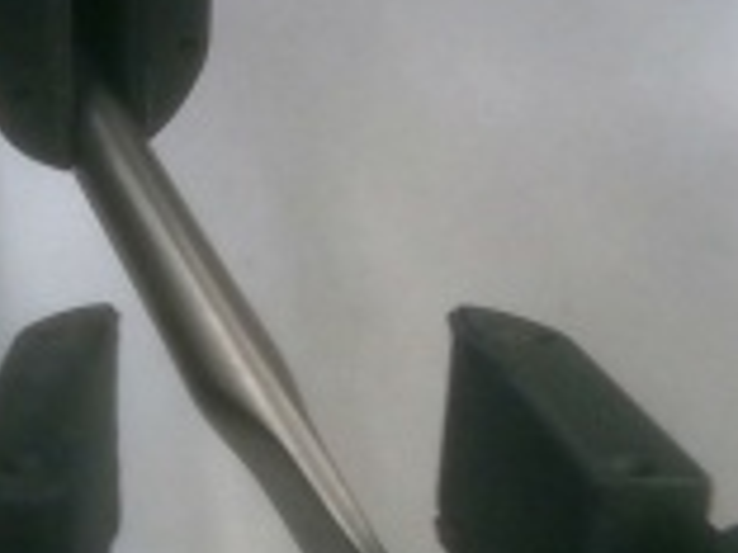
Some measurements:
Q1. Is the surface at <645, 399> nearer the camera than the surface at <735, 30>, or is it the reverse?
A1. The surface at <645, 399>

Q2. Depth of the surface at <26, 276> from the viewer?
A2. 0.164 m

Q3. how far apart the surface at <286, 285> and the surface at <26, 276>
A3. 0.044 m

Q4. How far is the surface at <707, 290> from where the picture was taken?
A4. 0.196 m

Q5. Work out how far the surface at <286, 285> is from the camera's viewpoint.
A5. 0.175 m

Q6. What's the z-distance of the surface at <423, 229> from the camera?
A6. 0.186 m

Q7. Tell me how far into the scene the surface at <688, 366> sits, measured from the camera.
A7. 0.189 m

